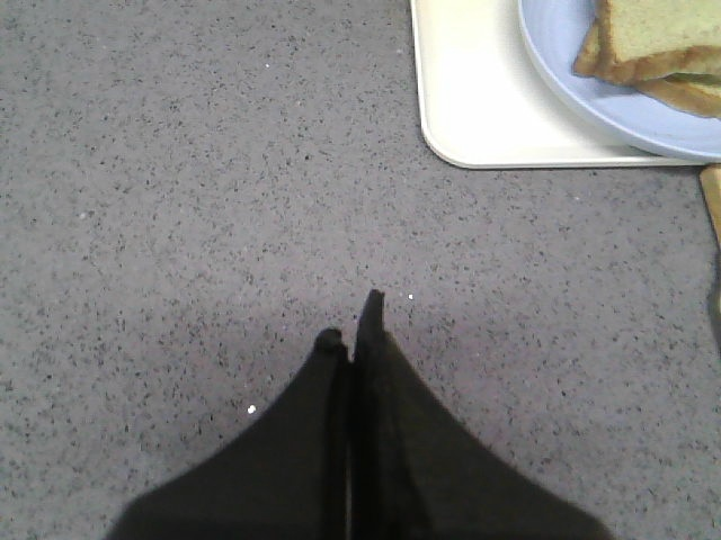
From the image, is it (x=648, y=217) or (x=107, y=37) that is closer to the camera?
(x=648, y=217)

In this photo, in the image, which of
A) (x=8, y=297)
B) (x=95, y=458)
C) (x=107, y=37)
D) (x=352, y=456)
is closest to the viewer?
(x=352, y=456)

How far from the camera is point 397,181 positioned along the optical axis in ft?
1.17

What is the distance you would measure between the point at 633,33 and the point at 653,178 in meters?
0.09

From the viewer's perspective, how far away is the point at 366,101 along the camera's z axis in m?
0.38

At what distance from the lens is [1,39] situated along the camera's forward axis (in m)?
0.39

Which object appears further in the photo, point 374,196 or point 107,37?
point 107,37

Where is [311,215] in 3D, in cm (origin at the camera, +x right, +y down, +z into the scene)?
(-3.1, -1.9, 34.5)

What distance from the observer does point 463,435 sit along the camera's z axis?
7.6 centimetres

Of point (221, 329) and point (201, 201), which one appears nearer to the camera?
point (221, 329)

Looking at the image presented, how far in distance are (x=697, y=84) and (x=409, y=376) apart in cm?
35.7

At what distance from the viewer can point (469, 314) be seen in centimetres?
32.4

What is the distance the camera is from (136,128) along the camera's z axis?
1.192 feet

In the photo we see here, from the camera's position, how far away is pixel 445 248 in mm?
340

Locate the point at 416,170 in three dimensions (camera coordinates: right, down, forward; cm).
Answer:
(3.6, -4.9, 36.1)

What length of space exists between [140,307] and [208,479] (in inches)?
10.89

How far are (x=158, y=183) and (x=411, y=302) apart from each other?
174 mm

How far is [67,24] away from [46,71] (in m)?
0.04

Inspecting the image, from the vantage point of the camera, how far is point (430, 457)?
6.9 centimetres

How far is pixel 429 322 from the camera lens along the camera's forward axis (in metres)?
0.32

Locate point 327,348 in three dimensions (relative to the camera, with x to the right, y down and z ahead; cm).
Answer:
(-0.7, 2.0, 10.7)

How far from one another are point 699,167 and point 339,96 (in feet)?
0.81

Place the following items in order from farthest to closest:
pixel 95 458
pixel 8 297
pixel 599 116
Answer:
1. pixel 599 116
2. pixel 8 297
3. pixel 95 458
